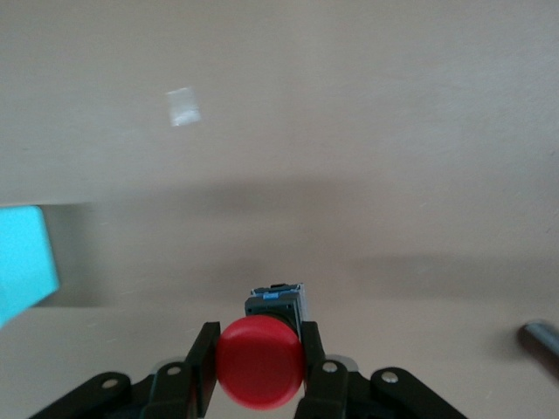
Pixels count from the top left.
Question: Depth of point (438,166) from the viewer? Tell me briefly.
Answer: 10.2 in from the camera.

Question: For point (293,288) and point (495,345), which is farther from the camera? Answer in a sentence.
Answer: The farther one is point (495,345).

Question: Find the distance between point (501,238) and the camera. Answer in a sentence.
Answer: The camera is 10.2 in from point (501,238).

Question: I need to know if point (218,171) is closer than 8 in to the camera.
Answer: No

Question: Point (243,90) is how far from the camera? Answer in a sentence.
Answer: It's roughly 11.0 in from the lens.

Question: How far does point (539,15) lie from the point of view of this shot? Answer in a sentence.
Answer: The camera is 9.0 in from point (539,15).

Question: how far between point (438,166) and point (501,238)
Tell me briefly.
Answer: 2.9 in

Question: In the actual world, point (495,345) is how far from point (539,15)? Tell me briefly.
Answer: Roughly 9.7 in.

